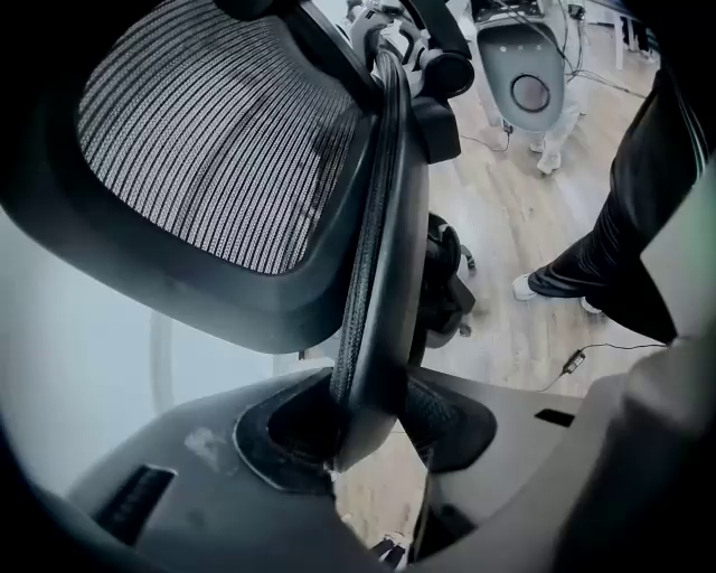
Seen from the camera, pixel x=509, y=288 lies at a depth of 29.0 inches.
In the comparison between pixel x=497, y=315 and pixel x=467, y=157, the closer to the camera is pixel x=497, y=315.
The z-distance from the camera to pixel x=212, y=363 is 43.4 inches.
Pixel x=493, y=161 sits 32.3 inches from the camera.
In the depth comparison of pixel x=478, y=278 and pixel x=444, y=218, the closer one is pixel x=478, y=278.
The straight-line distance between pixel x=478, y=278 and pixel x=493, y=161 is 33.4 inches.
